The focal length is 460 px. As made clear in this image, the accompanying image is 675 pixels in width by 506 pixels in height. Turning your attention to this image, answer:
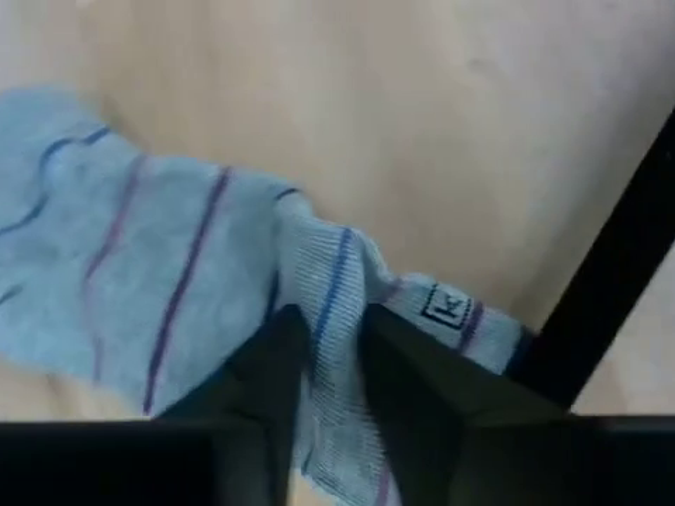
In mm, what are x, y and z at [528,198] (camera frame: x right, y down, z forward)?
(43, -12, 108)

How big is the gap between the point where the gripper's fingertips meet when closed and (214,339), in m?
0.032

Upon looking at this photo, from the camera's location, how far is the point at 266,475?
0.062 meters

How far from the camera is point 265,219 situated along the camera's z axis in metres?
0.107

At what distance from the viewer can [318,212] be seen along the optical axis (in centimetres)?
11.3

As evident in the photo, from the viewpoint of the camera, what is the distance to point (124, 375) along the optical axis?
11.7cm

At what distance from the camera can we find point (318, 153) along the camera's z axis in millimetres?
114

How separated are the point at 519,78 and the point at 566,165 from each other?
2.2 centimetres

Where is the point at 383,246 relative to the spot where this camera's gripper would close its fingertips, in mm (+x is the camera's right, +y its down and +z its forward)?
(9, -20, 2)

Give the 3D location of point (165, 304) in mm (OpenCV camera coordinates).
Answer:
(-43, 13, 112)

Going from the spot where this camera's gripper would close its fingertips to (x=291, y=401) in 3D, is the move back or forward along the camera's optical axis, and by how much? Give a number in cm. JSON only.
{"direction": "back", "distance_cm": 2.3}

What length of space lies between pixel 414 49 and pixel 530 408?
0.273 feet

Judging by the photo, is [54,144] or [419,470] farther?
[54,144]

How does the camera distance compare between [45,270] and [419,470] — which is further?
[45,270]

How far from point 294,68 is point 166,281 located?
2.43 inches

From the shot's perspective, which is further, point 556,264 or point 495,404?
point 556,264

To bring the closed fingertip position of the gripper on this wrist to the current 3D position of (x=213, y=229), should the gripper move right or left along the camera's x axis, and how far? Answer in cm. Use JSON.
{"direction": "left", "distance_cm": 3.2}

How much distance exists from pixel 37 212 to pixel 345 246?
0.082 metres

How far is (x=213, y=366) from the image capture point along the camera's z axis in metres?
0.111

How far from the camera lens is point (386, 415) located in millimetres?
92

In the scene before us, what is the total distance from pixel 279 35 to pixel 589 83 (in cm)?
7.2

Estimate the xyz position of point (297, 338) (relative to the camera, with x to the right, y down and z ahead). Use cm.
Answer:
(-0.8, 1.7, 9.2)

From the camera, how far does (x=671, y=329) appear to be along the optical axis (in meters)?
0.103

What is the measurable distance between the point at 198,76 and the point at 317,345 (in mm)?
75

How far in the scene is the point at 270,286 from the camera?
0.108 metres
